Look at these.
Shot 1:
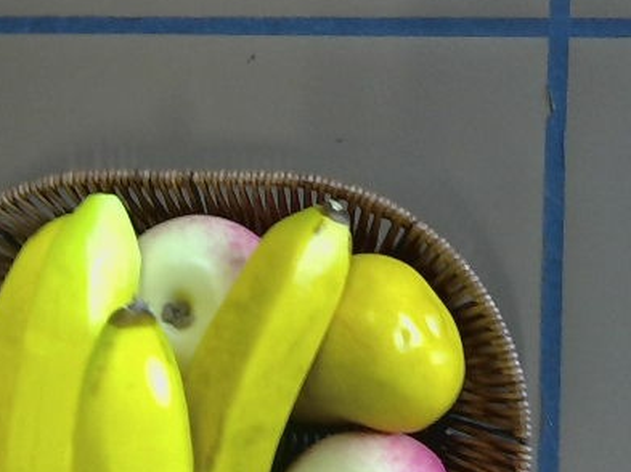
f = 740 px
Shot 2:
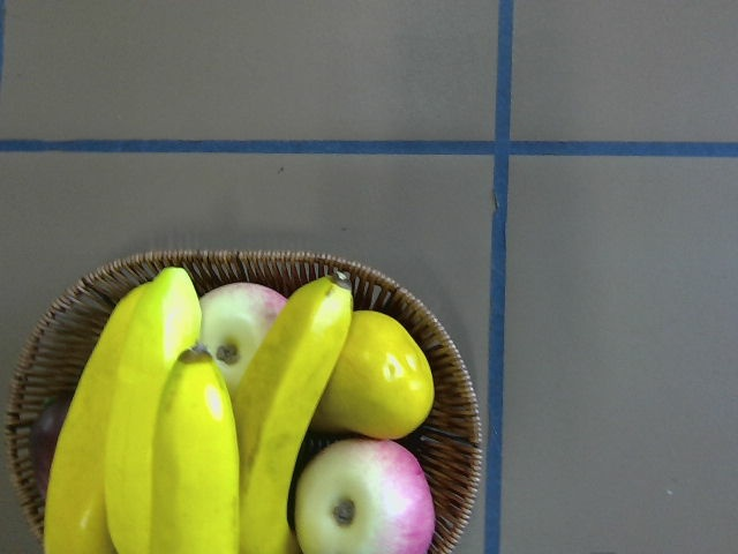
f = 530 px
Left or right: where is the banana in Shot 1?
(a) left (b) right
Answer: (a)
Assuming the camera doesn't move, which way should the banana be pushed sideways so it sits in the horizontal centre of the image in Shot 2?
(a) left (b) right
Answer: (b)
